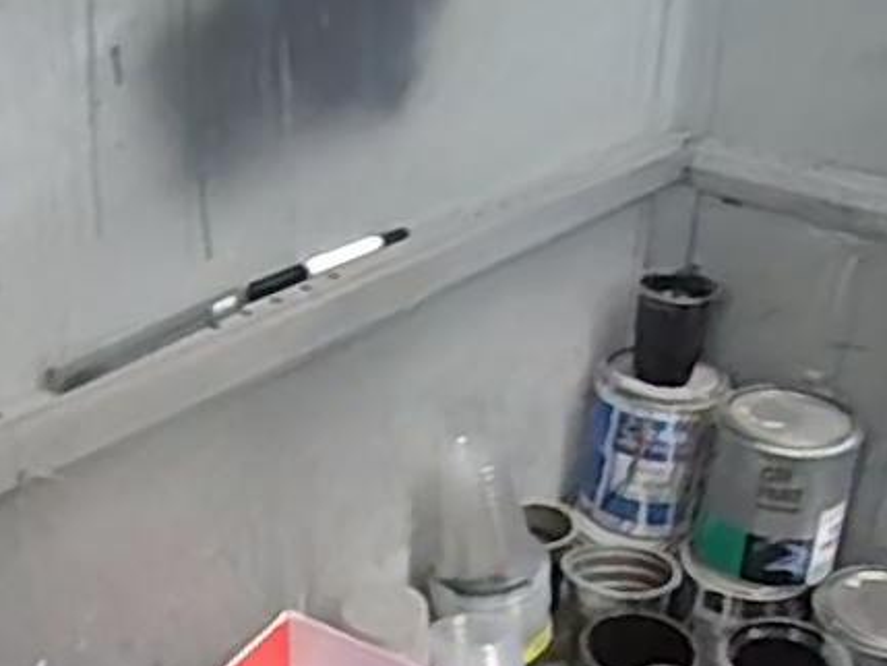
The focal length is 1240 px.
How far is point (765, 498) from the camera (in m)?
0.970
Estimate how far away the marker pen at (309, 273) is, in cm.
80.5
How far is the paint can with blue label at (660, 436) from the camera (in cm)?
108.2
